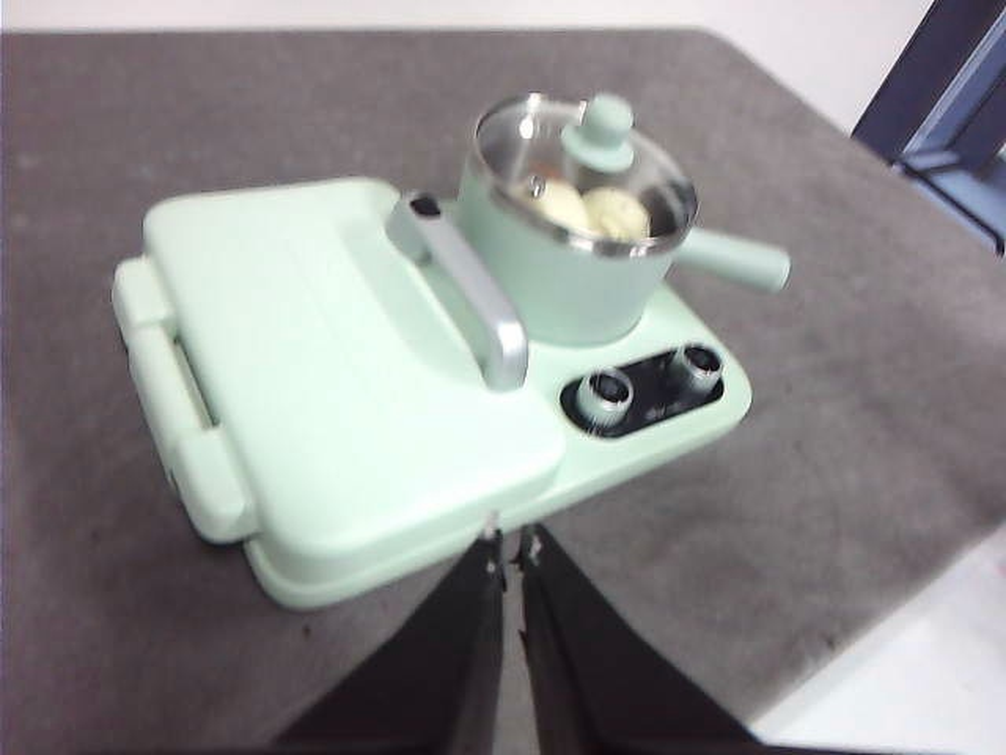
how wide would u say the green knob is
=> 4.3 centimetres
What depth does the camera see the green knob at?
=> 44.4 centimetres
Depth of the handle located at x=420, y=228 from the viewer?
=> 41.6 centimetres
